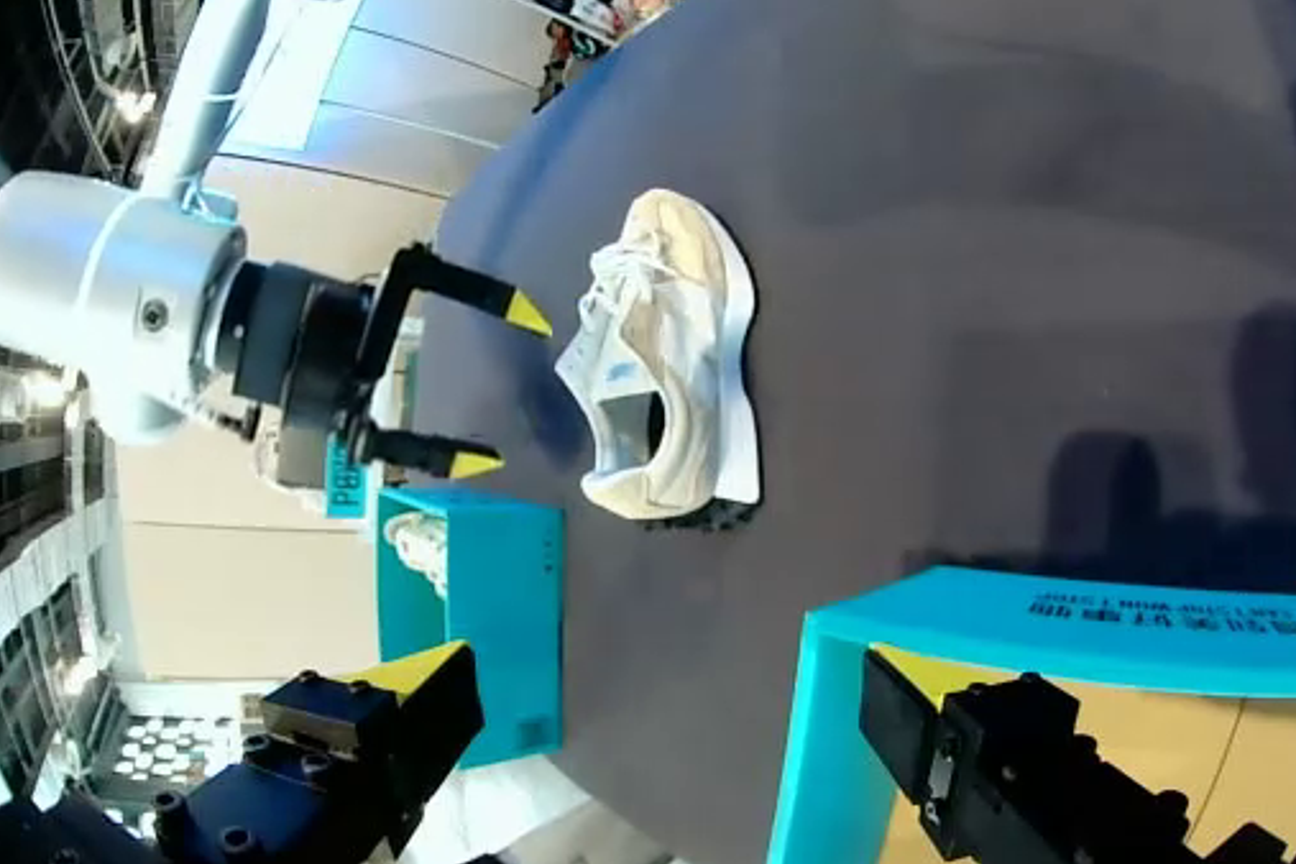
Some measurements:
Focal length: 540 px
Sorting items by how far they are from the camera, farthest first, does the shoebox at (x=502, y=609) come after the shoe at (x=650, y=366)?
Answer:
no
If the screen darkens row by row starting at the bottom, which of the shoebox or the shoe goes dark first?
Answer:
the shoebox
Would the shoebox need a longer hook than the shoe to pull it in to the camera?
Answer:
yes
